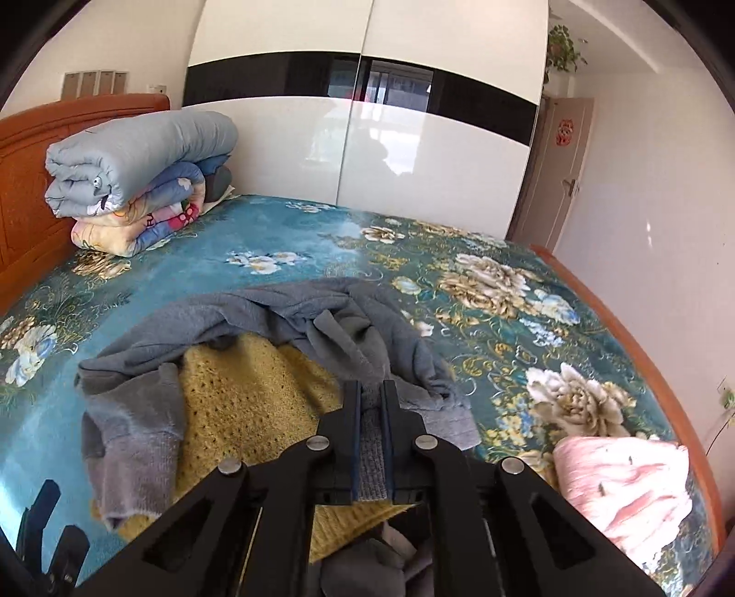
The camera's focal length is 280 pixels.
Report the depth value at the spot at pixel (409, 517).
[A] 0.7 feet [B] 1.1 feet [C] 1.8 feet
A
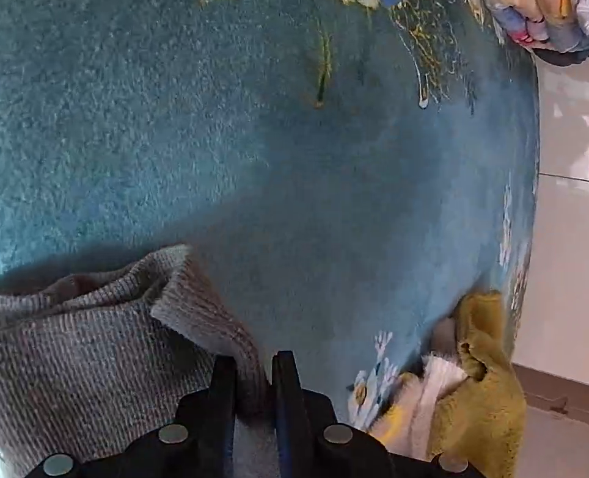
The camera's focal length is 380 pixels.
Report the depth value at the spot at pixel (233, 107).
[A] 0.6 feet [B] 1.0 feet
A
